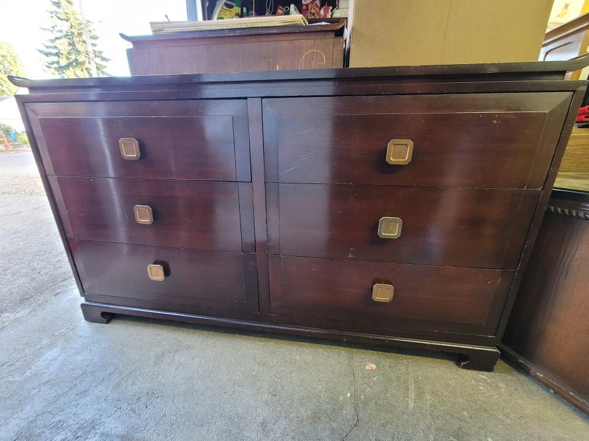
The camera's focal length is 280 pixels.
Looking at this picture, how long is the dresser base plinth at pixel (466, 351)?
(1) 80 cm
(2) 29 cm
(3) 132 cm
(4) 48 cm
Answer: 3
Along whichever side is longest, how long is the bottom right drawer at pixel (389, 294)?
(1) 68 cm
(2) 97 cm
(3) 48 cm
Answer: 1
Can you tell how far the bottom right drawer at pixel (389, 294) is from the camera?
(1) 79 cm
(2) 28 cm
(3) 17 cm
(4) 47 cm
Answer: 1
